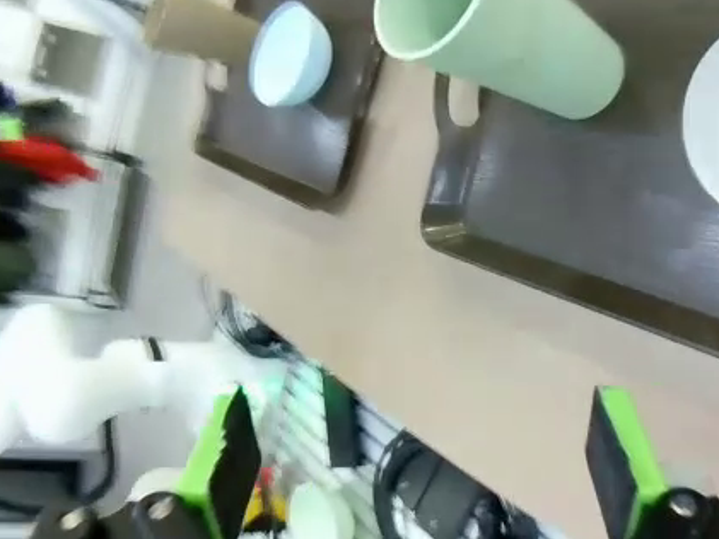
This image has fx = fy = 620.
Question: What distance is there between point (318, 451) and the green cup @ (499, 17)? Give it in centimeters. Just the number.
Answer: 71

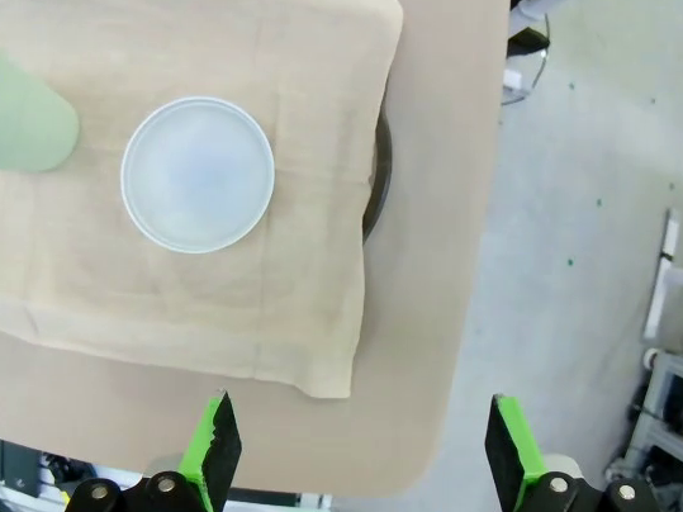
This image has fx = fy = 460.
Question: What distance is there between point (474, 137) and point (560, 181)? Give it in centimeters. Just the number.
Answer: 118

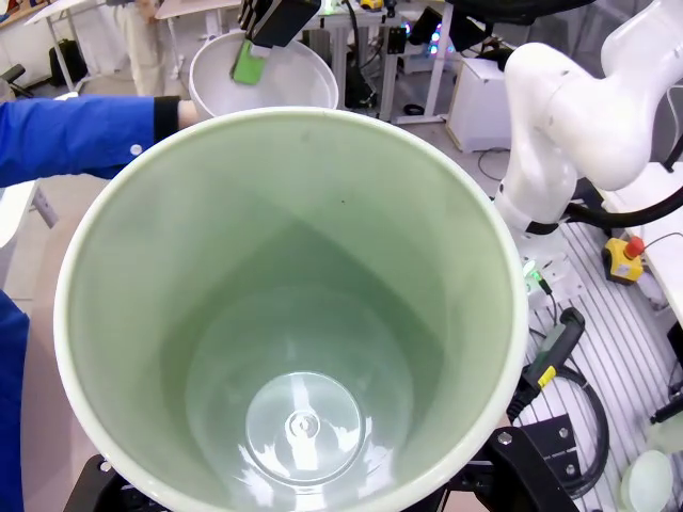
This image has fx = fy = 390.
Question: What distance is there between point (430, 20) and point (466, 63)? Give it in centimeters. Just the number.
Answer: 77

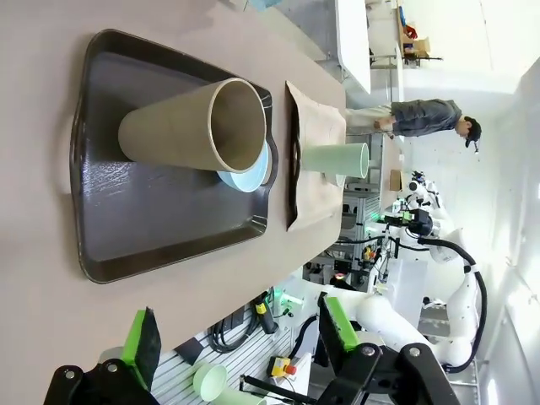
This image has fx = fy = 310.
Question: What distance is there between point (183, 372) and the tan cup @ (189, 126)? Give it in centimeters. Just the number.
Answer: 65

